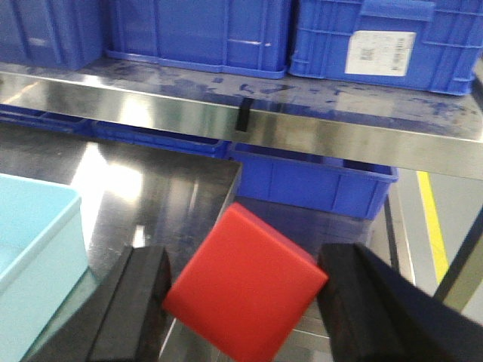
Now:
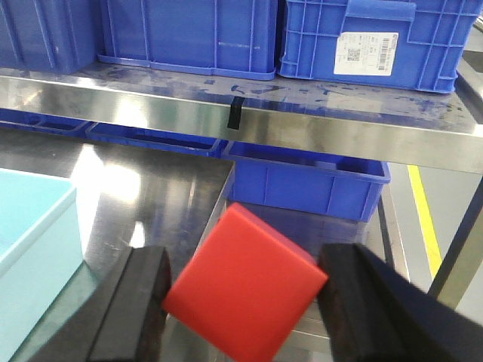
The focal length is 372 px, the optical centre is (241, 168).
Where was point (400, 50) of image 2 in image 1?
[415, 50]
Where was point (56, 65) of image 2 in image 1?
[63, 61]
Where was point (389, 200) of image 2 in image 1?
[396, 200]
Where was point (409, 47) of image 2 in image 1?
[425, 47]
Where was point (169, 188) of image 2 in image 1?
[174, 191]
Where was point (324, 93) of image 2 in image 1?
[335, 93]
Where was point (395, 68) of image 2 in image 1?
[409, 68]
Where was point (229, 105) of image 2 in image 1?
[236, 107]
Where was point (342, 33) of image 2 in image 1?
[356, 32]
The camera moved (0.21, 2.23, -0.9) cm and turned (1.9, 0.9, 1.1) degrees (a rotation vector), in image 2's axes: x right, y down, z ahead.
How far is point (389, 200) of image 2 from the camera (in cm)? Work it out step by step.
Same point in image 1: (396, 200)
Lens distortion: small
Without the rotation = (396, 200) rotated by (-1.9, -0.9, -1.1) degrees = (390, 209)
Shift in y = 209 - 200 = 9 px, too small to triangulate
Depth ≈ 112.9 cm
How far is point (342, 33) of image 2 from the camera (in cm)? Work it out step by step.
Same point in image 1: (356, 32)
Lens distortion: small
Without the rotation = (356, 32) rotated by (-1.9, -0.9, -1.1) degrees = (346, 44)
Shift in y = 44 - 33 = 11 px
Pixels from centre = 44 - 168 = -124 px
Depth = (focal length · move down - pixels from centre · move ahead) / shift = (372 · 2.23 - (-124) · (-0.9)) / 11 = (829.56 - 111.6) / 11 = 717.96 / 11 = 65.3 cm
